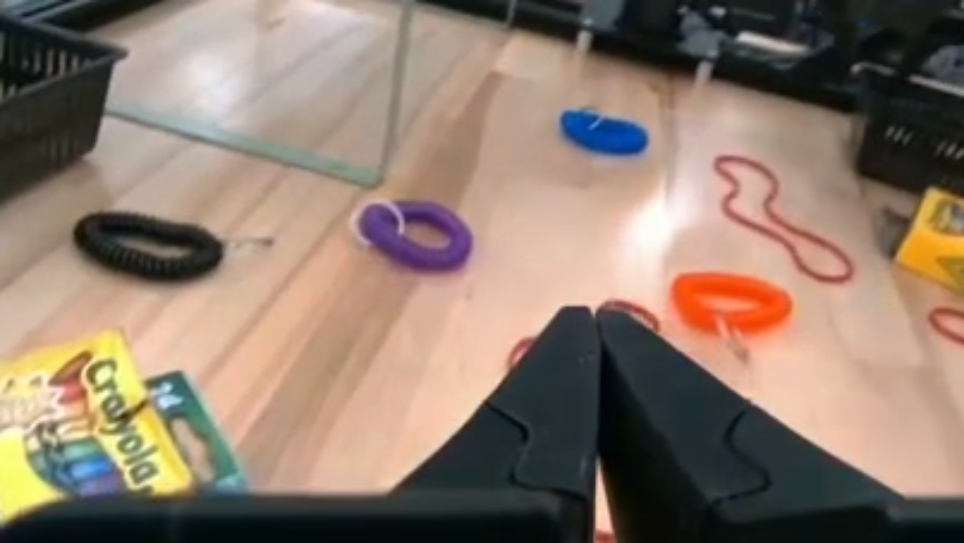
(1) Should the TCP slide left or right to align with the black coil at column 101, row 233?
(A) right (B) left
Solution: B
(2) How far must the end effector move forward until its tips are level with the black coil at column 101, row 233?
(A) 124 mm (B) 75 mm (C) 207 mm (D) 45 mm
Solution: C
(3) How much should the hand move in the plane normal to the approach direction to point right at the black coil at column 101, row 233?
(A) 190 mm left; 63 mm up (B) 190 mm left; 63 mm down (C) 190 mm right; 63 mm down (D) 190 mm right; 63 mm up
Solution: B
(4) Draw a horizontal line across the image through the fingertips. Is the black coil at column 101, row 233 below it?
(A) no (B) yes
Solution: A
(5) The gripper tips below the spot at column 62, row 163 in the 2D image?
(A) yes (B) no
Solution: A
